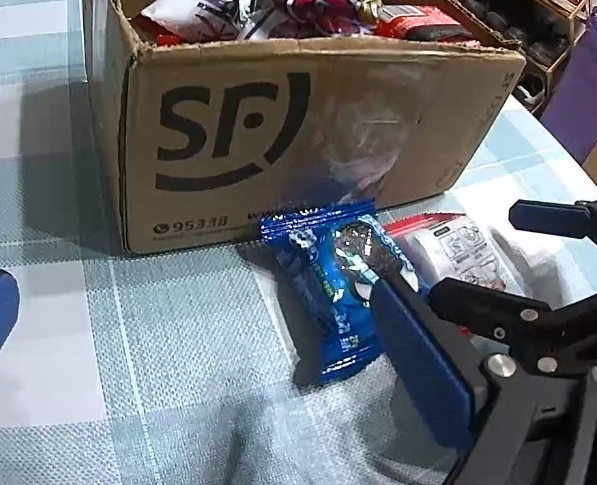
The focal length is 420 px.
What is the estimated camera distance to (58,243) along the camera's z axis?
210 mm

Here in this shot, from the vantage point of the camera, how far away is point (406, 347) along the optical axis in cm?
10.5

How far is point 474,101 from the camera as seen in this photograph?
9.23 inches

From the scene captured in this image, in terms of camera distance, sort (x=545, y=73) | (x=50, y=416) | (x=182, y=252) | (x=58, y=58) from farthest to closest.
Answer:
(x=545, y=73) > (x=58, y=58) > (x=182, y=252) > (x=50, y=416)

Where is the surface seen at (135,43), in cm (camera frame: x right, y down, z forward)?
(-5.6, -7.0, 12.7)

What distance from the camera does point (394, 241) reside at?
9.53 inches

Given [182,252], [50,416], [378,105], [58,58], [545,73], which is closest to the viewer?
[50,416]

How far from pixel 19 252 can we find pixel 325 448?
19.5 cm

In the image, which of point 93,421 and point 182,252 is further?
point 182,252

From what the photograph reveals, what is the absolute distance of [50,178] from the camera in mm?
232

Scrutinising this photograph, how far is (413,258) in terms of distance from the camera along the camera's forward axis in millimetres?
238

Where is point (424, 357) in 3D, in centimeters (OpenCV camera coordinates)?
(3.2, 2.9, 9.7)

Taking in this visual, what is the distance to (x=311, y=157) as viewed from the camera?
0.210m

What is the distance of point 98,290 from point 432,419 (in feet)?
0.587

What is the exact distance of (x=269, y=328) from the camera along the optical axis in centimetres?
22.3

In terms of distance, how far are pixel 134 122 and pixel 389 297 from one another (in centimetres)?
11.3

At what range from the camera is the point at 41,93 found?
10.72 inches

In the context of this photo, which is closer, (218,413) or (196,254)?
(218,413)

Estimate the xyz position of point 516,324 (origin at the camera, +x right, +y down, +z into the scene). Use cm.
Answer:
(9.9, 4.1, 16.9)

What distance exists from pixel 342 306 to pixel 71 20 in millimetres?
392

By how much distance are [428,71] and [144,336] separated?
19.5 cm

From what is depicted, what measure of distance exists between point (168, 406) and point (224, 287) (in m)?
0.074

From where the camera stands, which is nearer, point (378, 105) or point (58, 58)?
point (378, 105)
